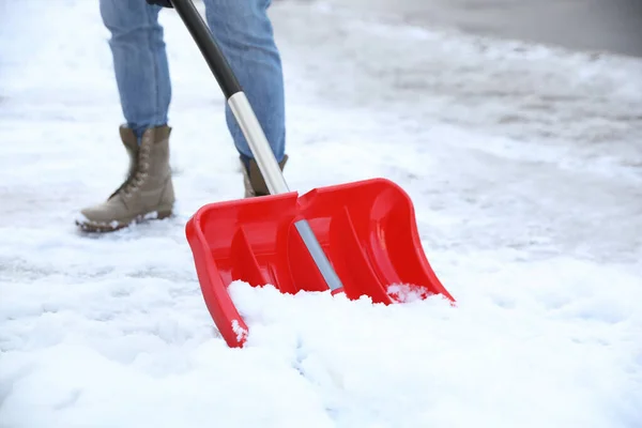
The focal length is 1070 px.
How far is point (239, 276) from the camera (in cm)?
199.2
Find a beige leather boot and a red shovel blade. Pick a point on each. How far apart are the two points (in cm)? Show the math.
Beige leather boot: at (137, 185), depth ~ 256.8 cm
Red shovel blade: at (285, 258), depth ~ 203.6 cm
Difference in the image plane ~ 40.4 cm
Depth difference = 256.8 - 203.6 = 53.2 cm
Total distance = sqrt(difference in the image plane**2 + depth difference**2) = sqrt(40.4**2 + 53.2**2) = 66.8 cm
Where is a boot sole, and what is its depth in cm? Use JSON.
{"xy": [122, 225], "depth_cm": 256.9}
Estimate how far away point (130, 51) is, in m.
2.488
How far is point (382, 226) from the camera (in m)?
2.110
